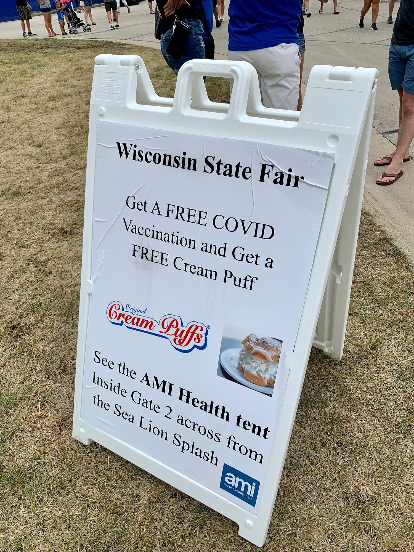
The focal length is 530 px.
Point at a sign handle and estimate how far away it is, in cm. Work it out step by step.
Location: (211, 69)
Edge pixels: (175, 88), (258, 84)
Size in the image = √((258 - 175)² + (88 - 84)²) = 83 px
True size ≈ 18.8 cm
Distance from the camera = focal length × true size / size in the image = 530 × 18.8 / 83 = 120.0 cm
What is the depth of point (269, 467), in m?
1.23
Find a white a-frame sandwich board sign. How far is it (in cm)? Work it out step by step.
Location: (212, 270)
Edge pixels: (186, 492), (242, 61)
Size in the image = √((242 - 186)² + (492 - 61)²) = 435 px
True size ≈ 105.1 cm
Distance from the camera = focal length × true size / size in the image = 530 × 105.1 / 435 = 128.1 cm
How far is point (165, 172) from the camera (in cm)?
129.2
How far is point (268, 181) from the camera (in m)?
1.16
